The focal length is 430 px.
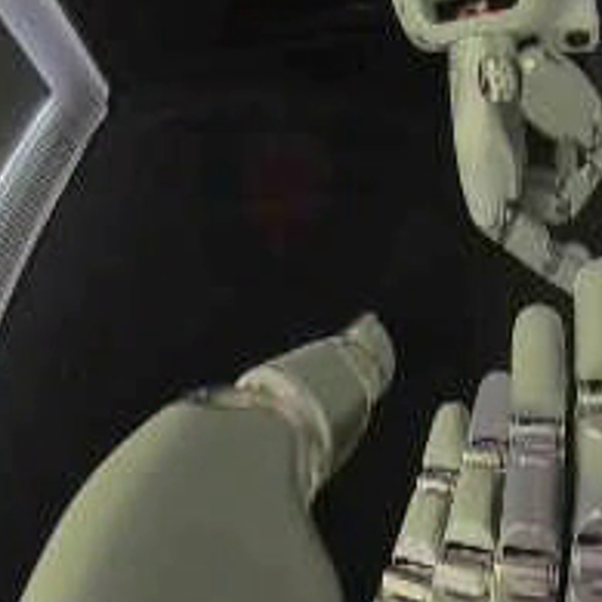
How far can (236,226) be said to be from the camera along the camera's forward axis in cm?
107.3

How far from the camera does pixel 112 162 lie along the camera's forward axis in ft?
5.101

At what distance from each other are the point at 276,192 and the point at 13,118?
1.442 meters

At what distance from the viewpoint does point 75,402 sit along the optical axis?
1037 mm

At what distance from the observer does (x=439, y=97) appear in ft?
3.395

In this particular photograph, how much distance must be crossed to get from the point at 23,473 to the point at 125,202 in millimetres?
762

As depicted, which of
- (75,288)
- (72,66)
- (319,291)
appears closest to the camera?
(319,291)

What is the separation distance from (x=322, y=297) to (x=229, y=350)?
0.219m

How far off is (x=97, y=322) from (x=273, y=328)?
585mm

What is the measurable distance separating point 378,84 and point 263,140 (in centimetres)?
33.5

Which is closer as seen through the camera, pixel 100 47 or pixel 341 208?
pixel 341 208

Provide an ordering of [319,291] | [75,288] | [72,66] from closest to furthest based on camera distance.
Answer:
1. [319,291]
2. [75,288]
3. [72,66]

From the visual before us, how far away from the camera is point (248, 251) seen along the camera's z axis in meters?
1.016

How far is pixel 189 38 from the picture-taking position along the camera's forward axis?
5.363 ft

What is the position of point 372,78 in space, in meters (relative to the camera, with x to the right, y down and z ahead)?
(0.190, -0.514, 1.162)

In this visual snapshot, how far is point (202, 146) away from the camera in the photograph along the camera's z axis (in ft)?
4.310

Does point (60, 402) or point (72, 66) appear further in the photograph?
point (72, 66)

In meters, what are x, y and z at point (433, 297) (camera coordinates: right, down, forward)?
(0.250, -0.012, 0.779)

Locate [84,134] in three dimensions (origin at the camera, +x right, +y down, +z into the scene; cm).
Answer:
(-99.7, -68.6, 185.0)

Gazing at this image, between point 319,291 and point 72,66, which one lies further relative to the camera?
point 72,66

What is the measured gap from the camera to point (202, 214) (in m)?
1.151

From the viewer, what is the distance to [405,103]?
1.066m

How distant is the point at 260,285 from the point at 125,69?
148.0 centimetres
